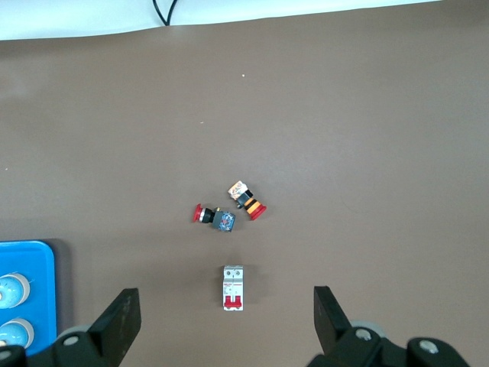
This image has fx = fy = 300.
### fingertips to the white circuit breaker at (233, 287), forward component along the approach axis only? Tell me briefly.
34.7 centimetres forward.

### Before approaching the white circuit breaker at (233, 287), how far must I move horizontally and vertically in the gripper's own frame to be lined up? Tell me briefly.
Move the gripper 0.9 centimetres left and 16.6 centimetres down.

